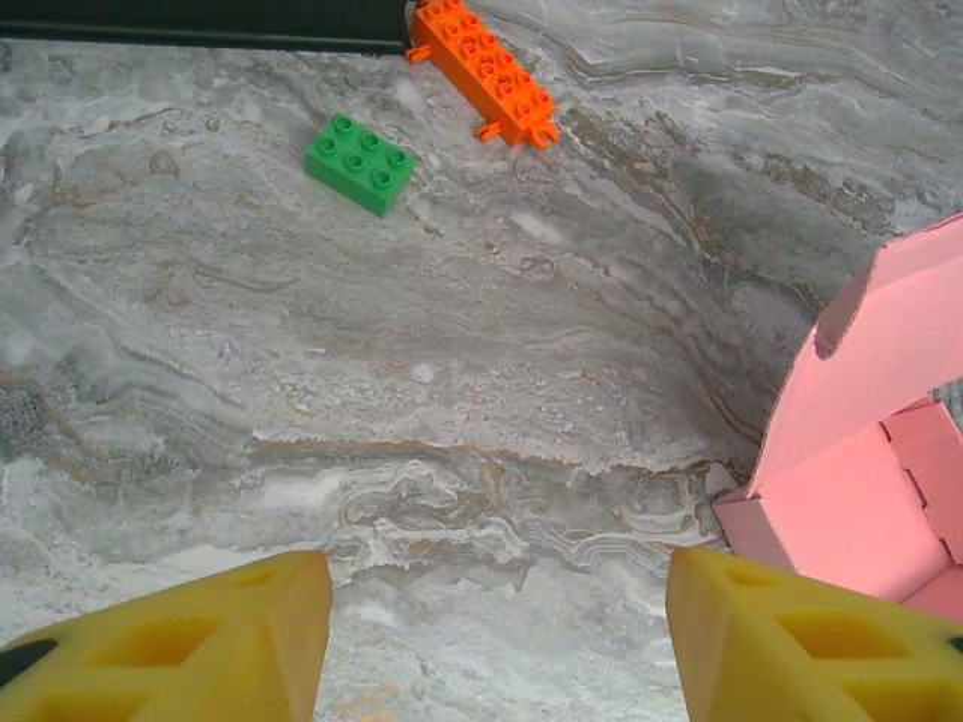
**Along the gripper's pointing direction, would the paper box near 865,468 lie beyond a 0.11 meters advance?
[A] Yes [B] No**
A

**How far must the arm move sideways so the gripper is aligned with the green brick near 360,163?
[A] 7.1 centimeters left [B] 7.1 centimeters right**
A

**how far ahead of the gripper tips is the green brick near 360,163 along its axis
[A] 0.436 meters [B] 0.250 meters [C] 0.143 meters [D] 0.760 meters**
B

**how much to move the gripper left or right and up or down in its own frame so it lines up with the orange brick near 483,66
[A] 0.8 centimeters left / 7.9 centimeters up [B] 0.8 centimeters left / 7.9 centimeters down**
A

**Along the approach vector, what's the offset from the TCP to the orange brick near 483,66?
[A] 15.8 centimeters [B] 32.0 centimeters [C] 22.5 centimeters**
B

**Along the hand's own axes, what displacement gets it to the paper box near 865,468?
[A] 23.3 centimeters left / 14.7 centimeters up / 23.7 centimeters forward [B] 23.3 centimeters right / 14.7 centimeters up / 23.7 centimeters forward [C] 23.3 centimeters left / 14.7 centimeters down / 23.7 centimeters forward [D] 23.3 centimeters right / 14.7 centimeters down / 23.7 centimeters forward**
D

